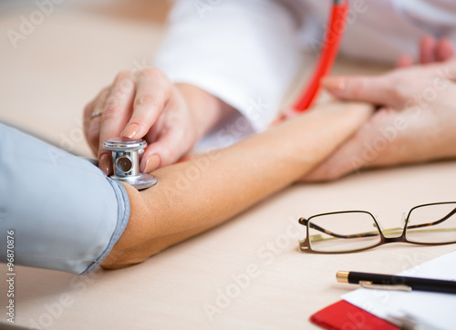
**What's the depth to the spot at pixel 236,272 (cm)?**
55.5 centimetres

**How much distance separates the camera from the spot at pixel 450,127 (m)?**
0.686 metres

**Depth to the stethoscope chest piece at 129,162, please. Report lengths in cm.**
56.9 centimetres

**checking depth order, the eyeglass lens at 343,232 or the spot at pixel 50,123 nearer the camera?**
The eyeglass lens at 343,232

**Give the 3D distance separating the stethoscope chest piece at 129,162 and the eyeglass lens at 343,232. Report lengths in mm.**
169 millimetres

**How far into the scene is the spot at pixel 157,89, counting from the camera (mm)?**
627 millimetres

